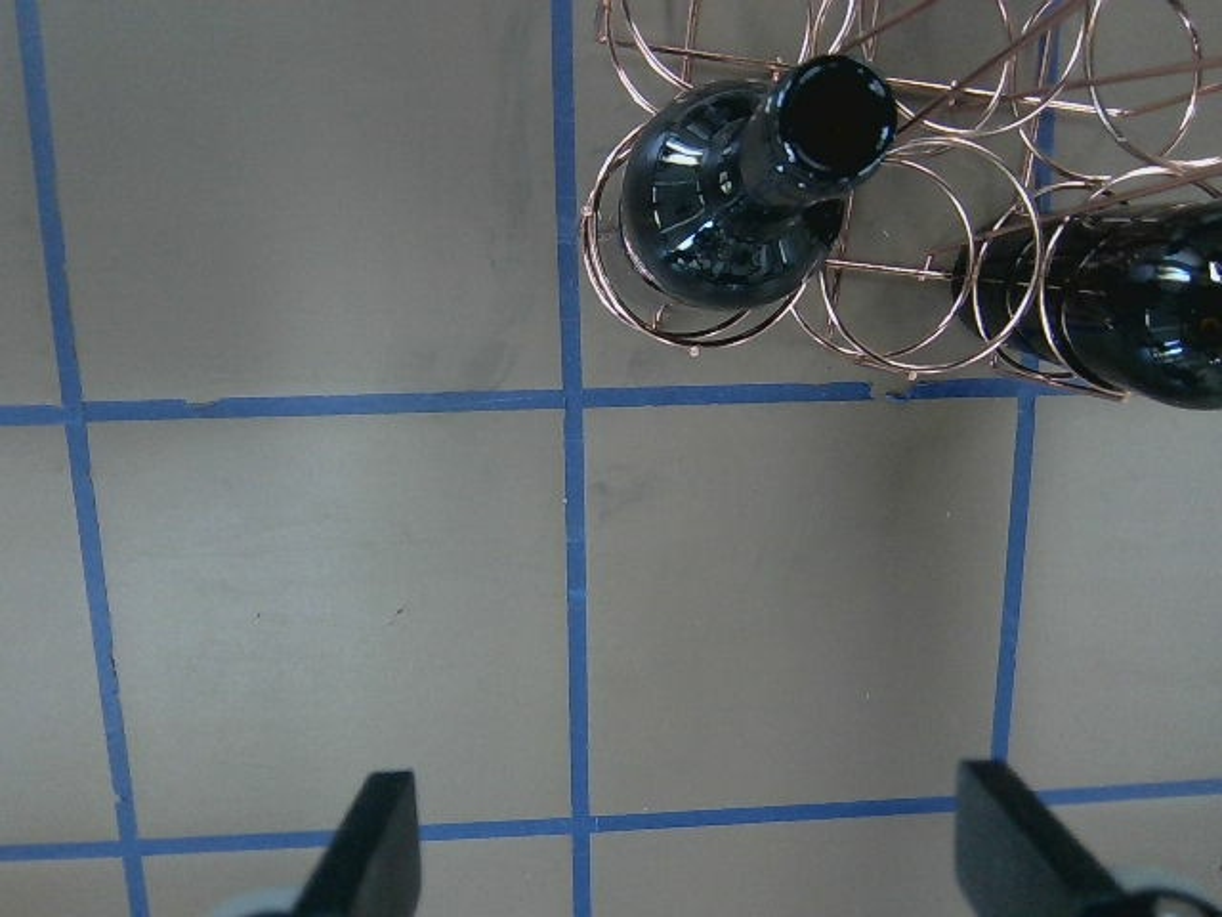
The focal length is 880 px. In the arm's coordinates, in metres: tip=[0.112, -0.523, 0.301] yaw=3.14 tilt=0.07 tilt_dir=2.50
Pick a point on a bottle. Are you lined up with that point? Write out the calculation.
Bottle: at (739, 172)
Going straight down, the gripper lands at: (608, 494)
Error right in the image ≈ 0.027 m
Error up in the image ≈ 0.123 m
Image right, in the arm's axes = (cos(yaw), sin(yaw)) = (cos(3.14), sin(3.14)) = (-1.000, 0.002)
Image up, in the arm's axes = (-sin(yaw), cos(yaw)) = (-0.002, -1.000)
Move = error right × image right + error up × image up = 0.027 × (-1.000, 0.002) + 0.123 × (-0.002, -1.000) = (-0.027, -0.123) m
New position = tip + move = (0.112, -0.523) + (-0.027, -0.123) = (0.085, -0.646) m
Length of the move = √((-0.027)² + (-0.123)²) = 0.126 m
Lined up (within 0.02 m)? 0.126 ≥ 0.02, so no
